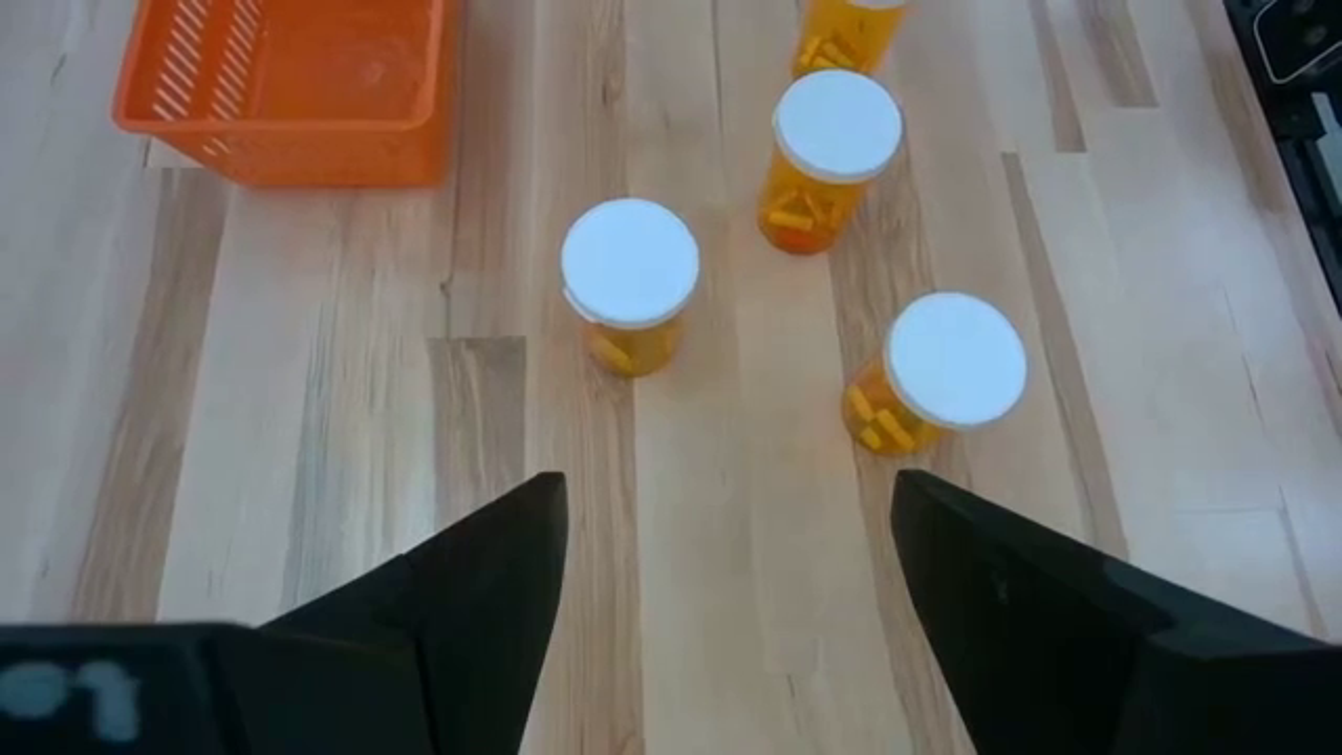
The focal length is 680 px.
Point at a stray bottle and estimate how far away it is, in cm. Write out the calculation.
Pixel: (835, 116)
Opposite edges: (764, 233), (870, 79)
Apparent span = √((870 - 764)² + (233 - 79)²) = 187 px
Physical span ≈ 7.3 cm
Distance from the camera = focal length · physical span / apparent span = 680 · 7.3 / 187 = 26.5 cm
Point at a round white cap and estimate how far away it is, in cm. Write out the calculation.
Pixel: (957, 368)
Opposite edges: (905, 310), (1006, 411)
Apparent span = √((1006 - 905)² + (411 - 310)²) = 143 px
Physical span ≈ 4.4 cm
Distance from the camera = focal length · physical span / apparent span = 680 · 4.4 / 143 = 20.9 cm
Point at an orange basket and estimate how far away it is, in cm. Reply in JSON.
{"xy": [290, 87], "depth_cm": 30.9}
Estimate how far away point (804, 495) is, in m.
0.267
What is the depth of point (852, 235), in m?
0.304
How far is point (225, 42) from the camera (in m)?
0.288
